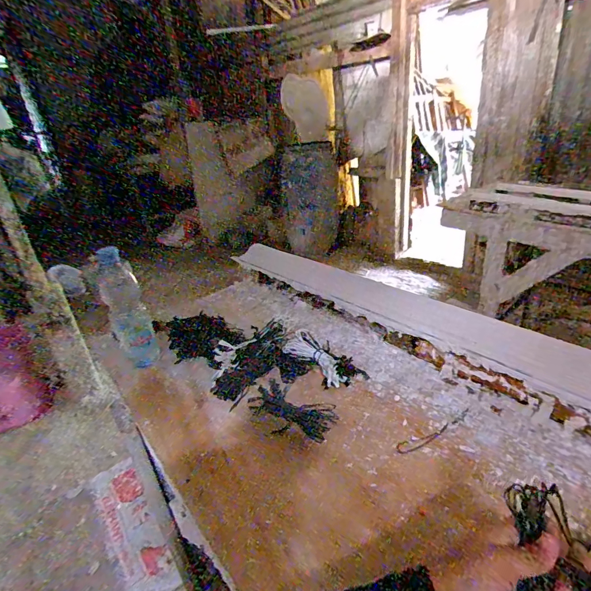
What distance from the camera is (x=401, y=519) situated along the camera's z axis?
42.0cm

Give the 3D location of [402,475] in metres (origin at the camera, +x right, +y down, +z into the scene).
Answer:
(0.137, 0.230, 0.469)

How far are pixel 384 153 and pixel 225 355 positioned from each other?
224.7cm

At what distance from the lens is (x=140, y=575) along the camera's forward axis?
109.4 centimetres

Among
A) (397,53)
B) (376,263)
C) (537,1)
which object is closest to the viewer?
(537,1)

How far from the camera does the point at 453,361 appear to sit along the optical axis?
0.605m

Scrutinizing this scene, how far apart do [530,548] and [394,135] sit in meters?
2.531

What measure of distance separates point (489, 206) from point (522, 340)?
0.950 meters

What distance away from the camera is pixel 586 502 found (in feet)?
1.369

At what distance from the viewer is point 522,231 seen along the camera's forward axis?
4.160 ft

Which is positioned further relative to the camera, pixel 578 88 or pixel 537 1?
pixel 578 88

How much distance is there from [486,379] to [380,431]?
7.54 inches

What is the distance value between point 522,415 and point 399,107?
7.627 ft

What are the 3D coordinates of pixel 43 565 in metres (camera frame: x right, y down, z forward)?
(-0.726, 0.778, 1.056)

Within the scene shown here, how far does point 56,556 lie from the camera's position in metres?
1.085

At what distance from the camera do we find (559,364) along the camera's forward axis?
519mm

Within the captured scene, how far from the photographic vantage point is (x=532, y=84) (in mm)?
1669

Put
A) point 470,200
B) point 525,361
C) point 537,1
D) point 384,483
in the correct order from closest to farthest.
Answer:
point 384,483, point 525,361, point 470,200, point 537,1

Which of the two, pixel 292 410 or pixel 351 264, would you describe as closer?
pixel 292 410

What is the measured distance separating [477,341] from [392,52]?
2.340m

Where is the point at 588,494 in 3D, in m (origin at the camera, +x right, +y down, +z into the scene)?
(0.339, 0.230, 0.424)

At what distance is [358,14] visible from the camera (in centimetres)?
229.1

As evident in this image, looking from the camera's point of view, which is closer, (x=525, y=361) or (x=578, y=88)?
(x=525, y=361)
